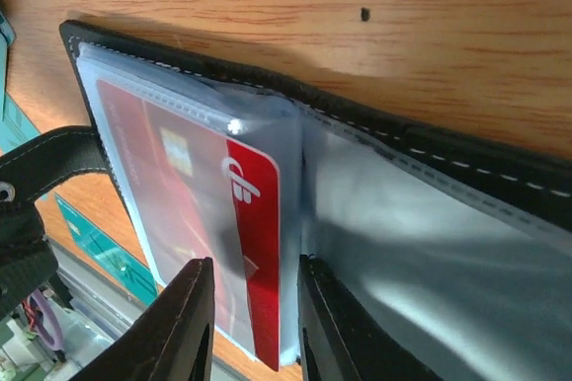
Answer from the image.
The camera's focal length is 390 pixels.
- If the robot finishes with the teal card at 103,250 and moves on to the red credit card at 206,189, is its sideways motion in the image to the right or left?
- Right
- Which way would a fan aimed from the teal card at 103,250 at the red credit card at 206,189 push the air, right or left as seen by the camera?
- Right
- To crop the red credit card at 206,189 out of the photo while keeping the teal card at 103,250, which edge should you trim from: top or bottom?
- Top
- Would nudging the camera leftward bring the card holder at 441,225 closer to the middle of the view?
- No
